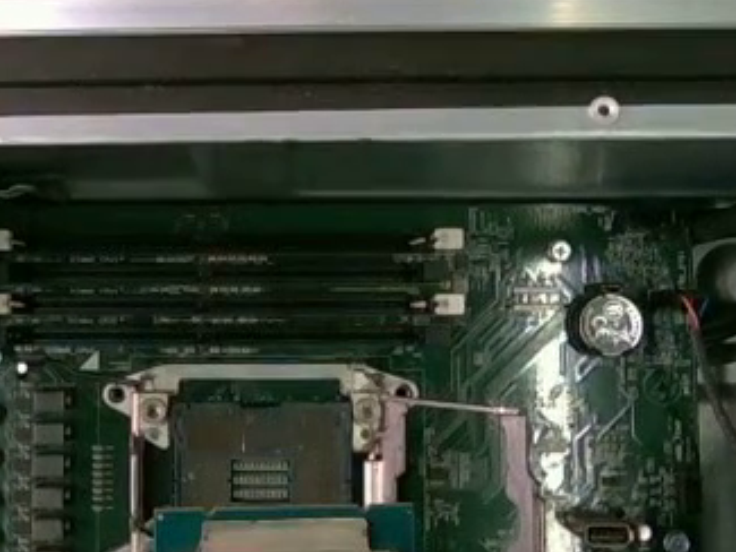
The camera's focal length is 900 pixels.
Operator: Of the spot at pixel (164,347) and the spot at pixel (84,123), which lies nearer to the camera?
Robot: The spot at pixel (84,123) is closest.
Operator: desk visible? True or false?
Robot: false
Operator: Give a pixel on a socket, and its distance along the optical axis in cm.
Robot: (261,460), 29.1 centimetres
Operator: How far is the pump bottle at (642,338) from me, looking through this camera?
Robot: This image doesn't seem to have a pump bottle in it.
Operator: Could you tell me how far apart the spot at pixel (422,55) and the spot at pixel (435,507) really are?
Robot: Around 18.6 centimetres, point to point.
